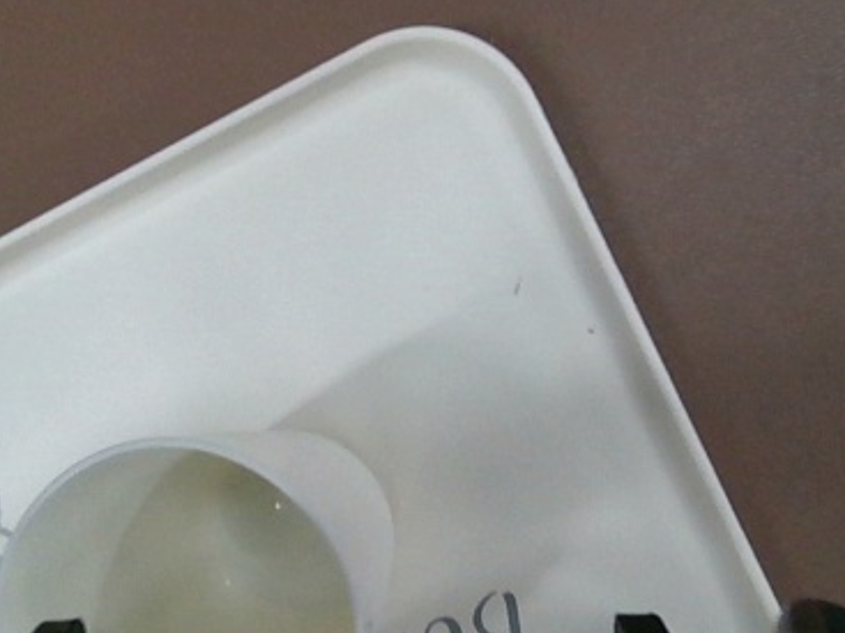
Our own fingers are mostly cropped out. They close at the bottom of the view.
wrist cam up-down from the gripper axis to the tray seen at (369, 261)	up 62 millimetres
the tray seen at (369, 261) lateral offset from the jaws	right 1 millimetre
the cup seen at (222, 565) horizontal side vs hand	left
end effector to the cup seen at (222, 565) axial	77 millimetres
